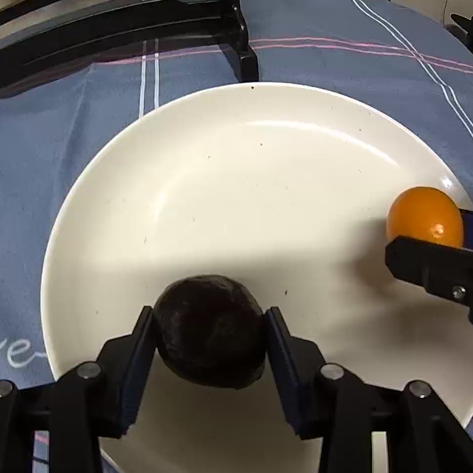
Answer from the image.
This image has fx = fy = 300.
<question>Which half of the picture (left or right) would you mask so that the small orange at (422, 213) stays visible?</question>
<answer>Left</answer>
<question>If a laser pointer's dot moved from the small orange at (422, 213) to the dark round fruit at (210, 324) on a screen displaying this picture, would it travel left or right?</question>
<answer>Left</answer>
